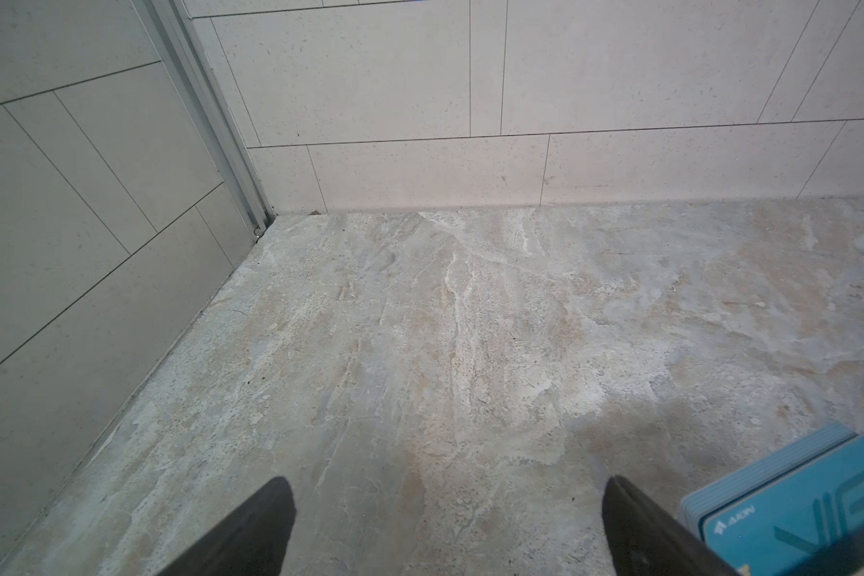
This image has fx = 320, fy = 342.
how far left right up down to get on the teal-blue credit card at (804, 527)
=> right 0.138 m, down 0.037 m
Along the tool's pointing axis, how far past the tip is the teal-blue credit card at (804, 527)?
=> 0.012 m
